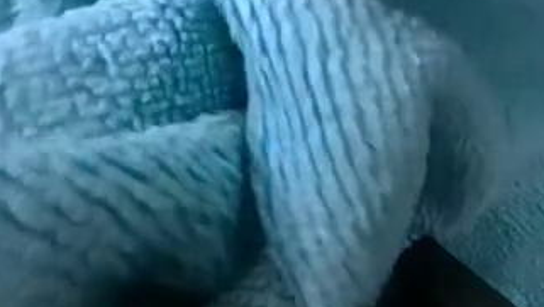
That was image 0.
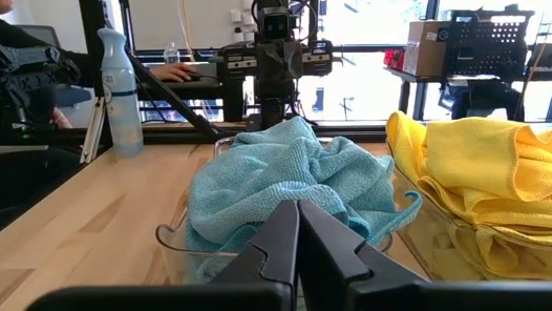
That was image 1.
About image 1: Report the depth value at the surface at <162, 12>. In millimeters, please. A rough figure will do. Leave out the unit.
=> 3200
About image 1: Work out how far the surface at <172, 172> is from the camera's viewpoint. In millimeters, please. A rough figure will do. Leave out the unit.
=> 614
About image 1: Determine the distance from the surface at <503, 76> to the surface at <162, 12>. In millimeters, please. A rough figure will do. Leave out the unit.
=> 2918
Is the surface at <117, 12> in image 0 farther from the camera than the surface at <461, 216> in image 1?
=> Nope.
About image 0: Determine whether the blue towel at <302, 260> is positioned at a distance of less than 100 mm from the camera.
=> Yep.
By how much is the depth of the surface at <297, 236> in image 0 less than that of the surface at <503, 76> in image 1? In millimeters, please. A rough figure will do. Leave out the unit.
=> 2393
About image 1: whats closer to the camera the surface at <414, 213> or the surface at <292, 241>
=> surface at <292, 241>
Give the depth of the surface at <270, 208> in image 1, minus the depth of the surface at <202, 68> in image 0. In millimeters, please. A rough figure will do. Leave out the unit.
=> 117
